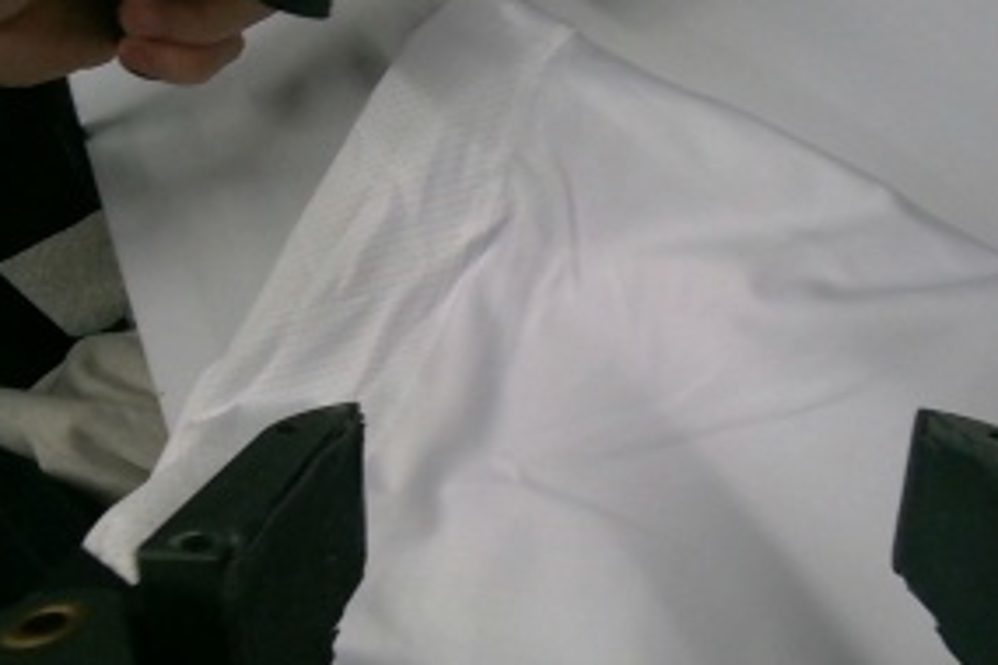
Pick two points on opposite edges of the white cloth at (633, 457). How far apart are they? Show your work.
Actual size ≈ 17.6 cm
Edge pixels: (294, 239), (954, 663)
Apparent size = sqrt((954 - 294)^2 + (663 - 239)^2) = 784 px
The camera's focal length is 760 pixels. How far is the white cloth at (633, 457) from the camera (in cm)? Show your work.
Distance = focal length * actual size / apparent size = 760 * 17.6 / 784 = 17.1 cm
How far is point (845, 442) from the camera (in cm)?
15.7
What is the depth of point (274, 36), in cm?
31.8
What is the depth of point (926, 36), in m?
0.193
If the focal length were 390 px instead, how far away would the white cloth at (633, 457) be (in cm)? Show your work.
Distance = focal length * actual size / apparent size = 390 * 17.6 / 784 = 8.8 cm
